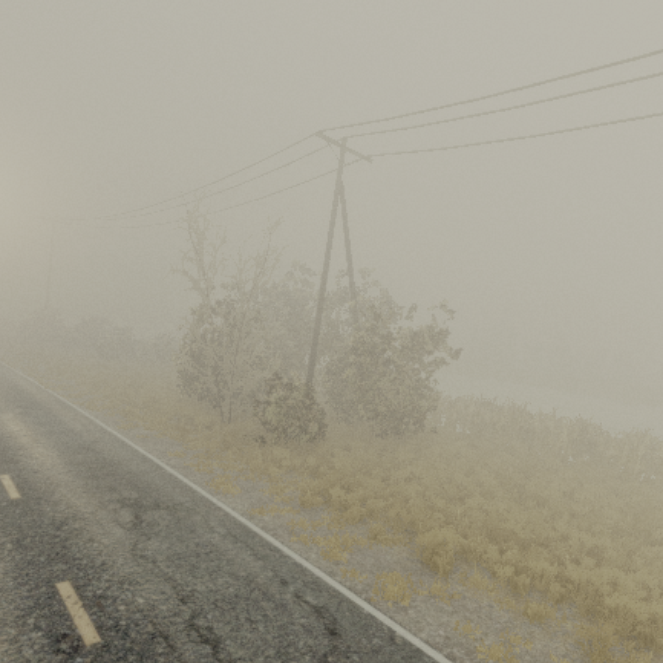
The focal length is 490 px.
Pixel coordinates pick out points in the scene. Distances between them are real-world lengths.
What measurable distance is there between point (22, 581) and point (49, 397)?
16.9m

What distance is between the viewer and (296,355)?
2534 cm

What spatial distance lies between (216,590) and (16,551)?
3611 mm

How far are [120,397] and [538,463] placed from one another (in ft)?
60.4

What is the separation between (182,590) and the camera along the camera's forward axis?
7.58 metres

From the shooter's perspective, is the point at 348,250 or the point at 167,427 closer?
the point at 167,427

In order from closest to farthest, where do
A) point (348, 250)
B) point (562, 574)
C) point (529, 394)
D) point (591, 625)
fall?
1. point (591, 625)
2. point (562, 574)
3. point (348, 250)
4. point (529, 394)

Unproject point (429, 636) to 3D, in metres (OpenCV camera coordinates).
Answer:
(1.50, 4.67, 7.05)

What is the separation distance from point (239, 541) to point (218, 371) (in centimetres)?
1137

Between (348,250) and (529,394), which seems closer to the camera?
(348,250)

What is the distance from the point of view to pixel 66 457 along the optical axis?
14.0m

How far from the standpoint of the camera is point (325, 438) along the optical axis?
18744 mm

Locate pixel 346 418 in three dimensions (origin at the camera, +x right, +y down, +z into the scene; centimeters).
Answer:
(75, 397, 2148)

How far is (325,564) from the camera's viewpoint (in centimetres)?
912

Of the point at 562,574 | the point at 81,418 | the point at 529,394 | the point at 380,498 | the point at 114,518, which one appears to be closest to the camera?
the point at 562,574

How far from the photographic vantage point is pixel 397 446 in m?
18.4

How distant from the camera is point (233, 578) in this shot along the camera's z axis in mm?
8077

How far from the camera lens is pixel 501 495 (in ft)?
44.1

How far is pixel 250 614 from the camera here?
705 cm

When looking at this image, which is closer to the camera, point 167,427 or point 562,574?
point 562,574

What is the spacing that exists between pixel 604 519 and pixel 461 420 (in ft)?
40.0

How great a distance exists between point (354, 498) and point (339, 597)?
4.22 m

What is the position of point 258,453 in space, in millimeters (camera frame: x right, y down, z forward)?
(-2356, 4110, 16090)
